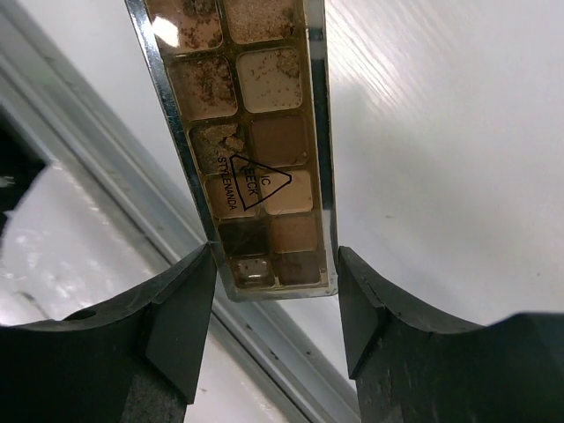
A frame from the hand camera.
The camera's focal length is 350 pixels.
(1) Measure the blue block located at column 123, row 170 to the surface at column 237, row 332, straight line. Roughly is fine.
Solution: I can't see the blue block here.
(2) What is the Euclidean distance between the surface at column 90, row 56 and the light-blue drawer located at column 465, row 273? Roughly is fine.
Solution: No light-blue drawer in view, so I can't say.
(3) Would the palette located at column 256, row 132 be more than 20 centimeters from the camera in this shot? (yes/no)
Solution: no
